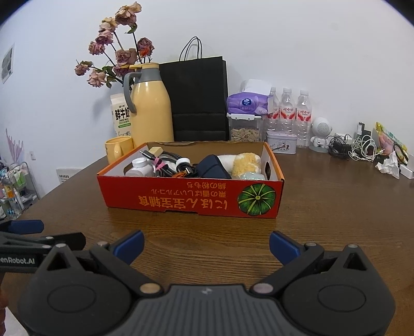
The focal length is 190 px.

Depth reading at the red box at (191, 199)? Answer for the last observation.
about 30.4 cm
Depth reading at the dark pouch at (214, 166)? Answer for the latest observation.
about 35.8 cm
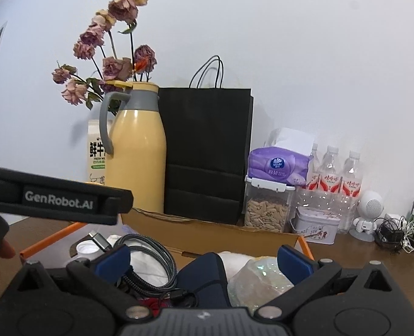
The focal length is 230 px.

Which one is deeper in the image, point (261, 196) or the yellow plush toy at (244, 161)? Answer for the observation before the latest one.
the yellow plush toy at (244, 161)
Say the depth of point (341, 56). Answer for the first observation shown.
about 48.2 cm
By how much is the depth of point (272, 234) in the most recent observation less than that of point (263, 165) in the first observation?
10.8 cm
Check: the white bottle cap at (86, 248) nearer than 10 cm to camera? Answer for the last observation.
no
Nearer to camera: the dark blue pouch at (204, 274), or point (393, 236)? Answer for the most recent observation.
the dark blue pouch at (204, 274)
